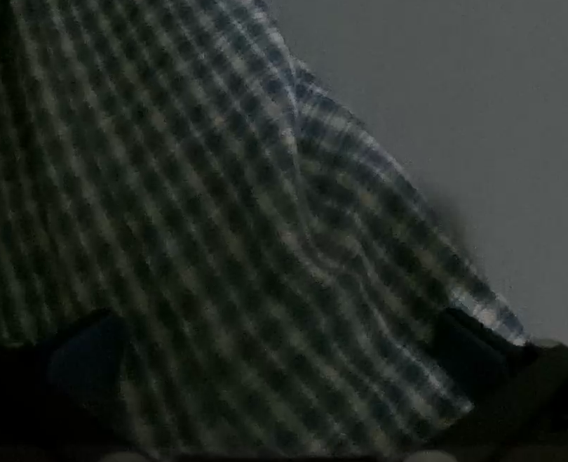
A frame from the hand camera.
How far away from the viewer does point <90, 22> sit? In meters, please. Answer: 0.193 meters.
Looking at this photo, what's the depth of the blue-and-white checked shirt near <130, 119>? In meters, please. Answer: 0.177 meters.
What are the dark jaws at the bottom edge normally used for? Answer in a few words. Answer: gripping objects
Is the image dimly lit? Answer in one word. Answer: Yes
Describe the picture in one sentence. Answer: A dark view past two gripper fingers shows checked fabric with folds against a plain grey background.
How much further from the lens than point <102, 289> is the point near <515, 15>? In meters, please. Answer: 0.039 meters.
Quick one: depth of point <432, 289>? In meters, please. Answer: 0.154 meters.
